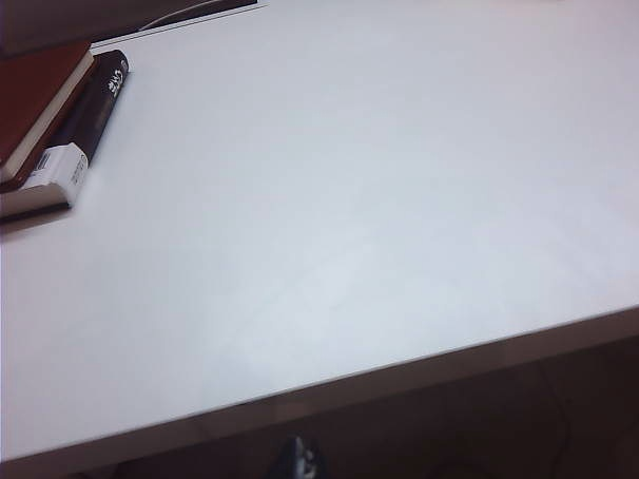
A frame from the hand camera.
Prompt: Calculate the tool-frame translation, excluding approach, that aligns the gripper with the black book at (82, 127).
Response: 21.6 cm left; 4.0 cm down

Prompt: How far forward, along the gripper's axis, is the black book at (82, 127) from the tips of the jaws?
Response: 33.2 cm

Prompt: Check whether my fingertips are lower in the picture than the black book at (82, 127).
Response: yes

